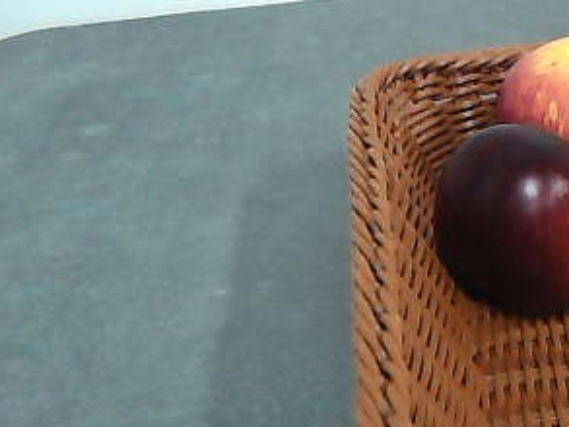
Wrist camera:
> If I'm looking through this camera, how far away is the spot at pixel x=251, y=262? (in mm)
387 millimetres.
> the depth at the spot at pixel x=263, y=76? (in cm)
58.1 centimetres.
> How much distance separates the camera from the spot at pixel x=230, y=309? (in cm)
35.9 centimetres.
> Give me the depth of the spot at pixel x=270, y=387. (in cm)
31.4 centimetres.
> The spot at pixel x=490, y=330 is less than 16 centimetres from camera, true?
No.
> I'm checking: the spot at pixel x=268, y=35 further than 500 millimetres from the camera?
Yes.
